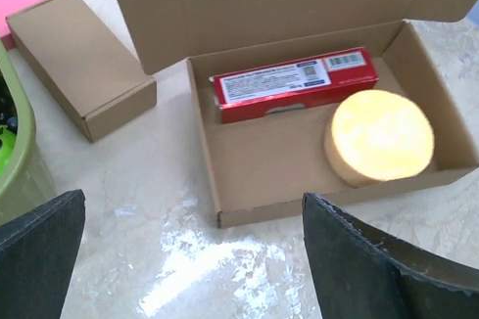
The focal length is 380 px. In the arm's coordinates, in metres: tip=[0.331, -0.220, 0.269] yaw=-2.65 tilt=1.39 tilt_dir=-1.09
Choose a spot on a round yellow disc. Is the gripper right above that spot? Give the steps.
Round yellow disc: at (379, 134)
Where the gripper would land: (180, 300)
Offset right in the picture ≈ 0.202 m
Offset up in the picture ≈ 0.154 m
Picture right, in the arm's axes = (cos(yaw), sin(yaw)) = (cos(-2.65), sin(-2.65)) = (-0.882, -0.472)
Picture up, in the arm's axes = (-sin(yaw), cos(yaw)) = (0.472, -0.882)
Move = offset right · picture right + offset up · picture up = 0.202 · (-0.882, -0.472) + 0.154 · (0.472, -0.882) = (-0.105, -0.231) m
Target = tip + move = (0.331, -0.220) + (-0.105, -0.231) = (0.226, -0.451) m
Length of the move = √((-0.105)² + (-0.231)²) = 0.254 m
Lined up (within 0.02 m)? 0.254 ≥ 0.02, so no
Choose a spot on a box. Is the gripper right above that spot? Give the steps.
Box: at (90, 72)
Where the gripper would land: (180, 300)
Offset right in the picture ≈ -0.110 m
Offset up in the picture ≈ 0.225 m
Picture right, in the arm's axes = (cos(yaw), sin(yaw)) = (cos(-2.65), sin(-2.65)) = (-0.882, -0.472)
Picture up, in the arm's axes = (-sin(yaw), cos(yaw)) = (0.472, -0.882)
Move = offset right · picture right + offset up · picture up = -0.110 · (-0.882, -0.472) + 0.225 · (0.472, -0.882) = (0.203, -0.147) m
Target = tip + move = (0.331, -0.220) + (0.203, -0.147) = (0.534, -0.367) m
Length of the move = √(0.203² + (-0.147)²) = 0.251 m
Lined up (within 0.02 m)? 0.251 ≥ 0.02, so no
